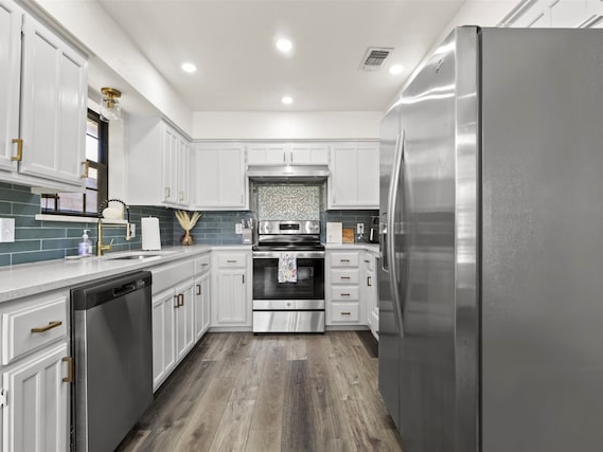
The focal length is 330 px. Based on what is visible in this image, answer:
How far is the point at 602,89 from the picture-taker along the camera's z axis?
1038 mm

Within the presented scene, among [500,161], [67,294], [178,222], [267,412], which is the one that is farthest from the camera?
[178,222]

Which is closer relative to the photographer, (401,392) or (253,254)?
(401,392)

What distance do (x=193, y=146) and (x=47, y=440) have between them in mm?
3268

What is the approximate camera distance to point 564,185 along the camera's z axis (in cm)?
104

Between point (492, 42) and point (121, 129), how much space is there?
309 cm

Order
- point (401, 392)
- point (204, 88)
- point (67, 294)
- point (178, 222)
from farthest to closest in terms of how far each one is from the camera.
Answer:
point (178, 222) → point (204, 88) → point (401, 392) → point (67, 294)

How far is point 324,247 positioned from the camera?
3710 millimetres

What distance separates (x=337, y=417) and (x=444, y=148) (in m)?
1.69

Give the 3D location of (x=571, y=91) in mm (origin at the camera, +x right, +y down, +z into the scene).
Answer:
(840, -418, 1038)

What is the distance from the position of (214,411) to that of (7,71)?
2069 millimetres

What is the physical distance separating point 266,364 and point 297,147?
2.44 m

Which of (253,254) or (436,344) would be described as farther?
(253,254)

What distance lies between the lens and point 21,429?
1.10 metres

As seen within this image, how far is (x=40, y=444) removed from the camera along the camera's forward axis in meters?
1.19

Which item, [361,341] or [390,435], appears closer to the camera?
[390,435]

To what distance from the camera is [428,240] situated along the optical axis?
124 cm

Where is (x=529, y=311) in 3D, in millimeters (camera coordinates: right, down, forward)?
(709, 267, 1038)

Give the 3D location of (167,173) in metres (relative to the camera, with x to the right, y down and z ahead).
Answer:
(-1.31, -0.52, 3.27)

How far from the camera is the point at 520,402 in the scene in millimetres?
1049

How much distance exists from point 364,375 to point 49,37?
2877 millimetres

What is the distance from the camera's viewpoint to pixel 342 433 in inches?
73.0

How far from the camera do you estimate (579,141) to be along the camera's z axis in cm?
104
